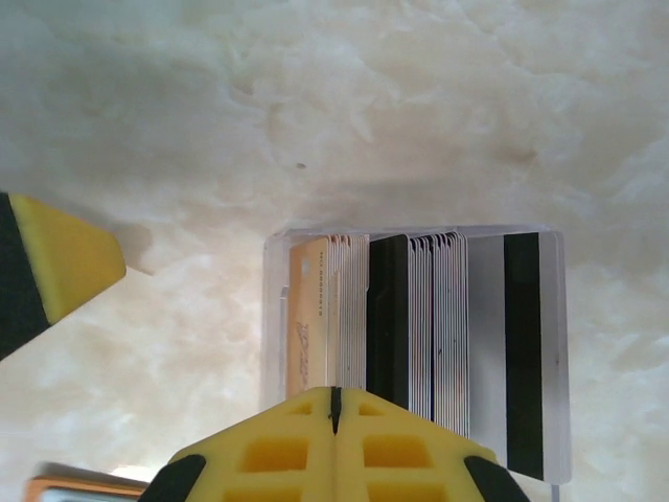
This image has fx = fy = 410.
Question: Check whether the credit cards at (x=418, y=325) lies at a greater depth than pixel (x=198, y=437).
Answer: no

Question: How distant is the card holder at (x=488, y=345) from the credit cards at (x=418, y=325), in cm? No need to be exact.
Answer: 3 centimetres

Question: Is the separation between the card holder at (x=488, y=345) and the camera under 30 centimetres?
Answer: yes

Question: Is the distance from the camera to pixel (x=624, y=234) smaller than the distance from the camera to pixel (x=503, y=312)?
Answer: no

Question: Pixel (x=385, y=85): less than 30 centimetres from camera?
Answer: yes

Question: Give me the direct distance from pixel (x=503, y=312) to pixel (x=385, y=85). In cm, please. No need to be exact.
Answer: 14 centimetres

